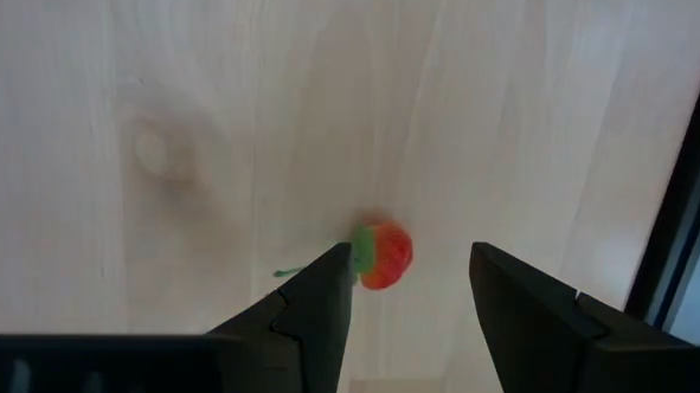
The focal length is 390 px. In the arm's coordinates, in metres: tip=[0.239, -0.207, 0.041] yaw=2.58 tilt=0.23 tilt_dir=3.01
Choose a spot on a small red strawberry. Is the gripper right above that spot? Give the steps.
Small red strawberry: at (383, 255)
Going straight down, the gripper lands at: (370, 215)
Gap right in the picture ≈ 0.001 m
Gap up in the picture ≈ -0.011 m
Picture right, in the arm's axes = (cos(yaw), sin(yaw)) = (cos(2.58), sin(2.58)) = (-0.846, 0.533)
Picture up, in the arm's axes = (-sin(yaw), cos(yaw)) = (-0.533, -0.846)
Move = gap right * picture right + gap up * picture up = 0.001 * (-0.846, 0.533) + (-0.011) * (-0.533, -0.846) = (0.005, 0.010) m
Target = tip + move = (0.239, -0.207) + (0.005, 0.010) = (0.244, -0.197) m
Distance to move = sqrt(0.005^2 + 0.010^2) = 0.011 m
Lined up (within 0.02 m)? 0.011 < 0.02, so yes
